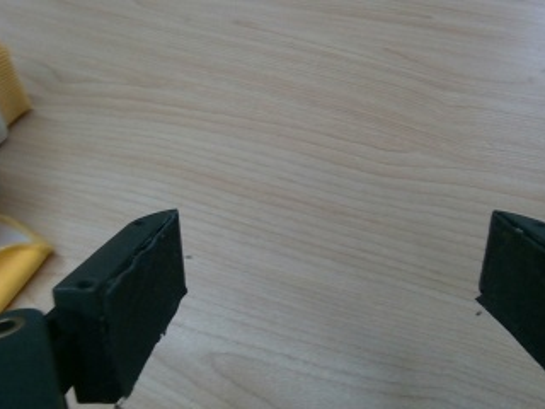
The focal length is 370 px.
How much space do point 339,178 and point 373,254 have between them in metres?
0.045

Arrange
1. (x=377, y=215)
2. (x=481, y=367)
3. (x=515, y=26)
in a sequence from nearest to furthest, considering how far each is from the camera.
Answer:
(x=481, y=367) → (x=377, y=215) → (x=515, y=26)

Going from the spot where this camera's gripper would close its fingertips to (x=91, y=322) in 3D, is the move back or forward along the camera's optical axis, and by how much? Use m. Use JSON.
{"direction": "back", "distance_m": 0.047}

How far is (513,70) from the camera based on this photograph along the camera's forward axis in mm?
231

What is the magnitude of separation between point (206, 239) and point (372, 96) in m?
0.133

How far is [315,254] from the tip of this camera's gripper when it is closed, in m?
0.050

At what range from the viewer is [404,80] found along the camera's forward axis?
0.230 metres

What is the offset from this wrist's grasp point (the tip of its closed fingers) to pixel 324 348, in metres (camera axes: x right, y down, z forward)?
(0.002, 0.047, 0.024)

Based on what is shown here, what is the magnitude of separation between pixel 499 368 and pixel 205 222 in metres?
0.131

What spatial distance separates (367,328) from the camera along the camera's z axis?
13.9cm

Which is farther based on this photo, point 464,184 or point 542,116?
point 542,116

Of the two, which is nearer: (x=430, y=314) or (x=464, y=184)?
(x=430, y=314)

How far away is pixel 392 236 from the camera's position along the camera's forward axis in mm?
162

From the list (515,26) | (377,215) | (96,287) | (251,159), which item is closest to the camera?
(96,287)

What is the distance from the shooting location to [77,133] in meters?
0.215

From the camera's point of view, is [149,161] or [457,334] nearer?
[457,334]

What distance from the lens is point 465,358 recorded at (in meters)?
0.129

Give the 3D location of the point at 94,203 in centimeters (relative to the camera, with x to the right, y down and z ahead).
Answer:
(-8.5, 0.0, 18.3)

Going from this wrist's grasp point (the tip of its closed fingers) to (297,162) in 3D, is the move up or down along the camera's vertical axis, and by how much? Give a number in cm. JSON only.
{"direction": "up", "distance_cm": 2.8}

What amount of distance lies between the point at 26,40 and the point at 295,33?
195 millimetres

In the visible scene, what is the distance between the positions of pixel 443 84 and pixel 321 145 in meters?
0.097

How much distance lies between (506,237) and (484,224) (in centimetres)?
9.2

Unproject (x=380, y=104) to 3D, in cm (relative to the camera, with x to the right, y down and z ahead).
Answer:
(6.5, -6.0, 21.7)

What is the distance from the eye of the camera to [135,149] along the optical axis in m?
0.205

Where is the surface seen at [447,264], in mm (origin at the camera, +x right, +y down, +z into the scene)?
(74, 26, 152)

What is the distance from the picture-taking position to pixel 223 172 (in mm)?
190

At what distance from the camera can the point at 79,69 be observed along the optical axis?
0.832 feet
